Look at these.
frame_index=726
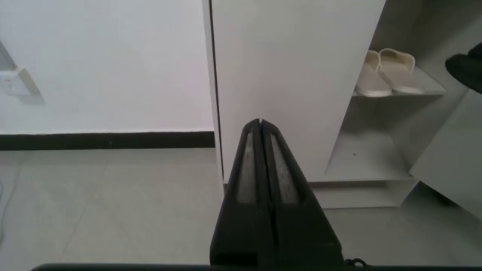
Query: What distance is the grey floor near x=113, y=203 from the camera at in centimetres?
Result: 70.4
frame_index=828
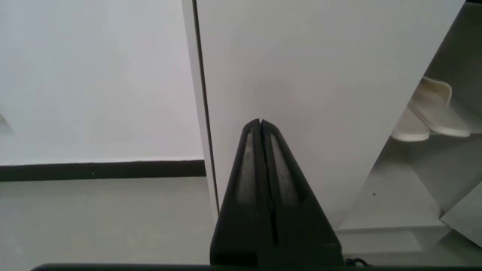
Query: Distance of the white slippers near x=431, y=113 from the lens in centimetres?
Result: 40.7
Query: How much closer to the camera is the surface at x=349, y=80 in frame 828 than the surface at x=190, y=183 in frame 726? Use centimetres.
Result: 49.9
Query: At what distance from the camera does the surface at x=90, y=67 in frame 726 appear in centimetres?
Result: 65.5
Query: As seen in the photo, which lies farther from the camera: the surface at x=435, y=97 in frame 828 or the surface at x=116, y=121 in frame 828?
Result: surface at x=116, y=121 in frame 828
